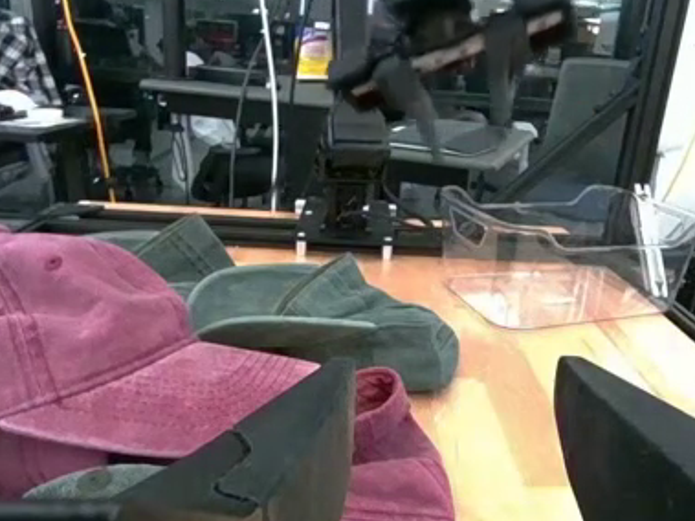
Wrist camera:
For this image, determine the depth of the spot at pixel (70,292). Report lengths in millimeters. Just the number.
307

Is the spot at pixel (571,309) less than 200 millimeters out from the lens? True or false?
false

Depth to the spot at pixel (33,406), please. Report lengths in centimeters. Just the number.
28.2

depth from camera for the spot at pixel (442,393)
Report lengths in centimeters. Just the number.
45.0

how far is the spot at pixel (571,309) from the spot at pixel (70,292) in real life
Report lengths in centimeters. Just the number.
44.1

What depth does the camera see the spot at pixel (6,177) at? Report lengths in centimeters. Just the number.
216.8

